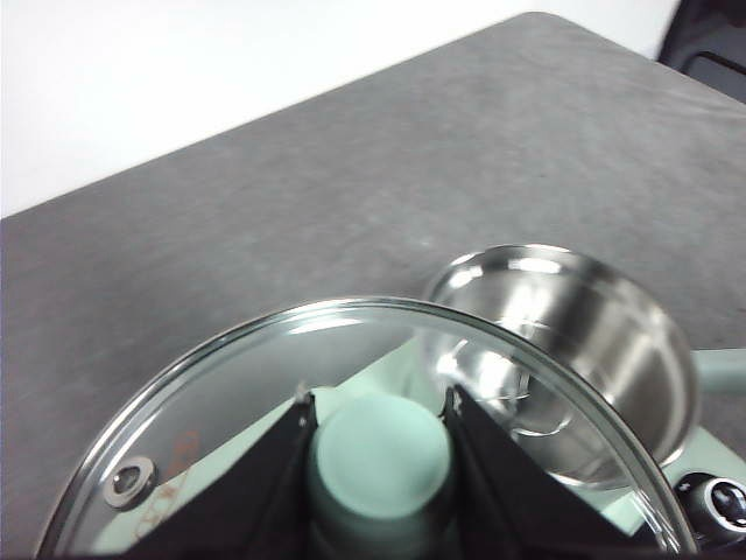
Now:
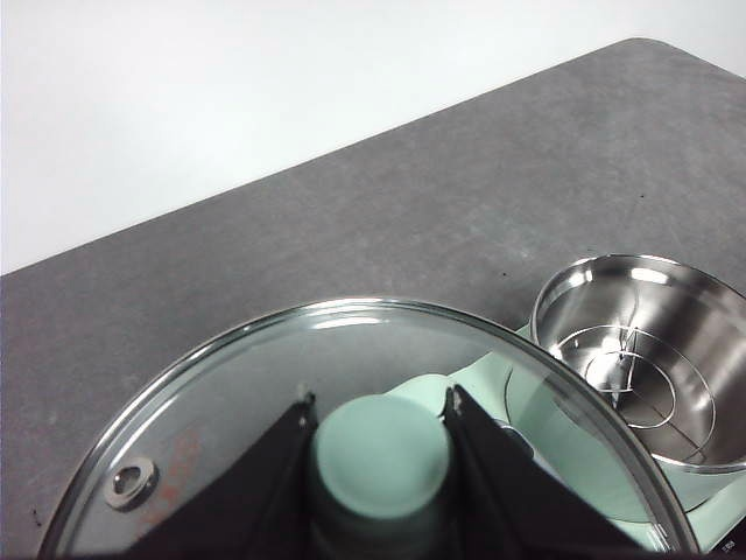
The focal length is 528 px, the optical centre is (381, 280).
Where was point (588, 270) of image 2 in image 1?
[479, 264]
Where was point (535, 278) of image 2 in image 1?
[437, 268]
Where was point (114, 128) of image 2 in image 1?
out of view
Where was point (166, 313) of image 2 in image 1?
[9, 335]
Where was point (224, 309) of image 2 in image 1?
[82, 326]
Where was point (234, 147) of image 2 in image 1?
[90, 134]
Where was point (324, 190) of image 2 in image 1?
[204, 180]
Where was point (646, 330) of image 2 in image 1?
[543, 322]
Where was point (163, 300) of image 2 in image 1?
[6, 319]
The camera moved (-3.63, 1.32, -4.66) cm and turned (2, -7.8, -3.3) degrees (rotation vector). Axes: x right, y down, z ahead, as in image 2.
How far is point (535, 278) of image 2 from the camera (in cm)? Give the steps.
Match in image 1: (437, 268)
Lens distortion: small
Corrected for the turn = (437, 268) rotated by (-2, 7.8, 3.3) degrees = (511, 292)
Disparity in x = 511 - 535 = -24 px
Pixels from centre = 511 - 381 = 130 px
Depth = (focal length * move right - pixels from centre * move ahead) / disparity = (528 * (-3.63) - 130 * (-4.66)) / (-24) = (-1916.64 - (-605.8)) / (-24) = -1310.84 / (-24) = 54.6 cm
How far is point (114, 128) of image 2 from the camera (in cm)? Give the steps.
Match in image 1: out of view, so can't triangulate
Depth by eye: about 53.1 cm
